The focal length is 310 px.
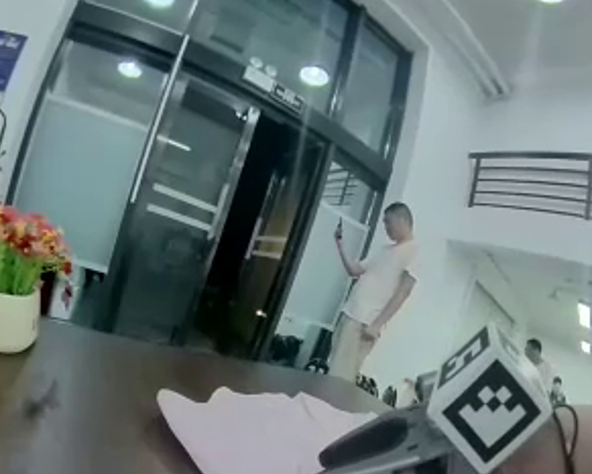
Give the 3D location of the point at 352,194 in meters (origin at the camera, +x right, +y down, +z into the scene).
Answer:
(0.643, -0.483, 3.764)

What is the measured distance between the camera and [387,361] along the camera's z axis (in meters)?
3.788

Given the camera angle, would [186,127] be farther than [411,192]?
No

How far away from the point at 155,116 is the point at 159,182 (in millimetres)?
522

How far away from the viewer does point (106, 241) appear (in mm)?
2152

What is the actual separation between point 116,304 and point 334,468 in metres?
2.455

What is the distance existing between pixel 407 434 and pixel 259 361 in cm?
297.8

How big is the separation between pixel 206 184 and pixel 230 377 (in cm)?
231.8

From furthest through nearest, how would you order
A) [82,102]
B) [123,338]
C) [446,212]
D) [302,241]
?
[446,212] → [302,241] → [82,102] → [123,338]

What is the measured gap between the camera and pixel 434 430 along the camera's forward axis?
0.744 feet

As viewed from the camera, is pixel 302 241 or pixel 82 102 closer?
pixel 82 102

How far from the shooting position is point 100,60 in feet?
7.024

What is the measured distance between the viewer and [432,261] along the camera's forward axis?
161.57 inches

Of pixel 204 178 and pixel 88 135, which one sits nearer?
pixel 88 135

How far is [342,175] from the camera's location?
364.5 cm

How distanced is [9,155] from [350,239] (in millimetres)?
3345

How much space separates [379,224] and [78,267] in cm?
316.0

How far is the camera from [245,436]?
305mm

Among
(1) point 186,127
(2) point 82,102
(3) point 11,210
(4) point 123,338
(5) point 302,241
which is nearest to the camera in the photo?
(3) point 11,210

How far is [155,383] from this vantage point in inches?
14.11

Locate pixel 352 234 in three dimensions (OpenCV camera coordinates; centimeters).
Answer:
(64.1, -3.0, 373.0)

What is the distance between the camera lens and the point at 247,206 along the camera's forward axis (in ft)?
10.119

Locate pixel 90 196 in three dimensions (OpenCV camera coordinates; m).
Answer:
(-1.532, -0.403, 2.084)
